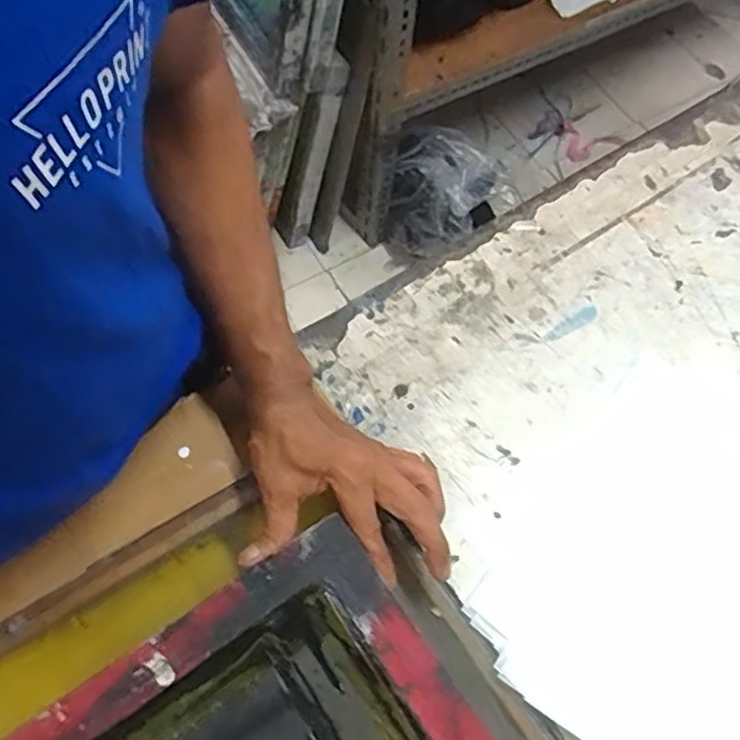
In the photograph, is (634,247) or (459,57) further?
(459,57)

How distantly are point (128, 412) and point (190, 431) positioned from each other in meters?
0.132

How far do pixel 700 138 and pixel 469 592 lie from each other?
1.604 feet

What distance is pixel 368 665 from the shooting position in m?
0.445

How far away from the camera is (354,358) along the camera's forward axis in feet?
1.805

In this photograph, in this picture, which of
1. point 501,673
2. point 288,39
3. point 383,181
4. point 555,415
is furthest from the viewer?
point 383,181

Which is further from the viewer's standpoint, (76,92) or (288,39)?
(288,39)

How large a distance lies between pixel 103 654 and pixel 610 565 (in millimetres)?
364

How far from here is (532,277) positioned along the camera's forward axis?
594mm

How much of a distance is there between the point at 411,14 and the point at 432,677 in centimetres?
95.2

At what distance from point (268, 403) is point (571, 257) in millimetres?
303

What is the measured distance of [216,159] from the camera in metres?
0.426

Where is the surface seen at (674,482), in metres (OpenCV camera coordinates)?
(0.229, 0.085, 0.523)

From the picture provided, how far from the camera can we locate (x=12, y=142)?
199mm

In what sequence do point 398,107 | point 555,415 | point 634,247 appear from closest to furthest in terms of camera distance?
1. point 555,415
2. point 634,247
3. point 398,107

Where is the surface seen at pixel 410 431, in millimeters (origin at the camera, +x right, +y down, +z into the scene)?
(30, 46, 526)

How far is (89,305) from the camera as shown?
0.276 metres

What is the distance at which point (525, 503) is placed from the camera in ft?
1.675

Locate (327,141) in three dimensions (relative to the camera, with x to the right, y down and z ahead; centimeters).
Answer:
(-7.8, -42.1, 128.4)

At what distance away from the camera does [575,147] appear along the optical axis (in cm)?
167.6

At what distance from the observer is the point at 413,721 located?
432mm

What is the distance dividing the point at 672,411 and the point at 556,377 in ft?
0.302
